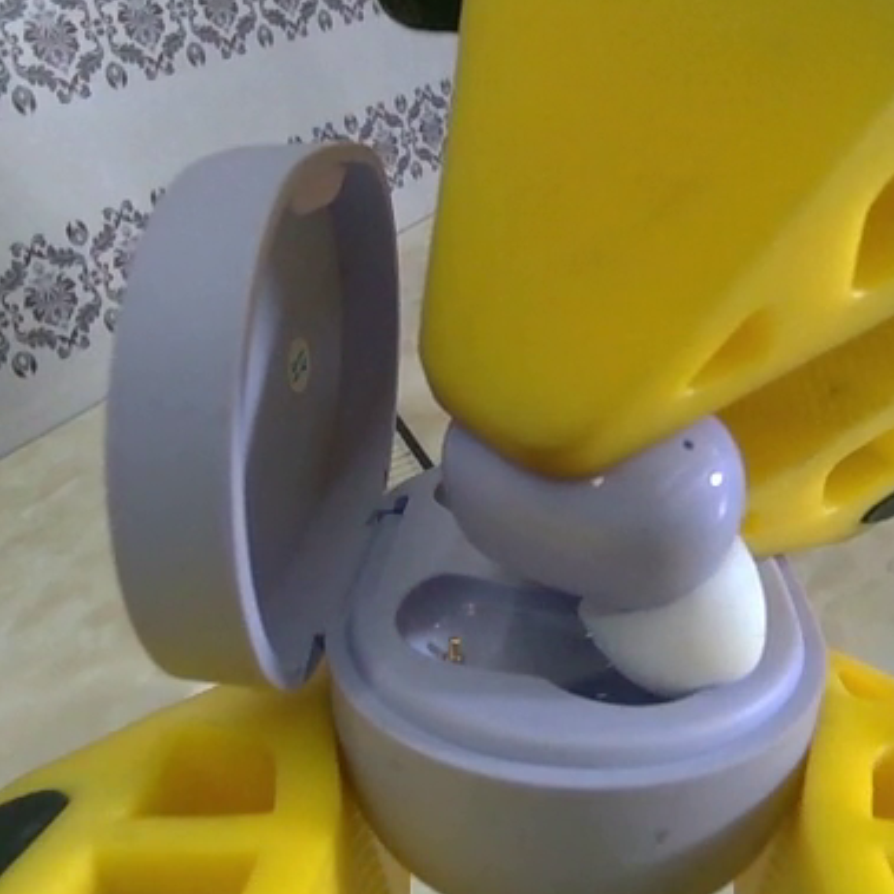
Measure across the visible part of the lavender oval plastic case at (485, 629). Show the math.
True size ≈ 5.7 cm
Edges: (129, 271), (731, 877)
Apparent size = √((731 - 129)² + (877 - 271)²) = 854 px
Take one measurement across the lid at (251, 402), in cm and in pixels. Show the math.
True size ≈ 3.6 cm
Edges: (227, 682), (274, 147)
Apparent size = √((274 - 227)² + (682 - 147)²) = 537 px
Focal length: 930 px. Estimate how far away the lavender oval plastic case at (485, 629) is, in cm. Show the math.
Depth = focal length · true size / apparent size = 930 · 5.7 / 854 = 6.2 cm
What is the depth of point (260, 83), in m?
0.637
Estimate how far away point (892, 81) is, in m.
0.045
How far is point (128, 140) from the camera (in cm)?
55.9
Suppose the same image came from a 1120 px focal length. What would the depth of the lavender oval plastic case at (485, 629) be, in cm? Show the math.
Depth = focal length · true size / apparent size = 1120 · 5.7 / 854 = 7.5 cm
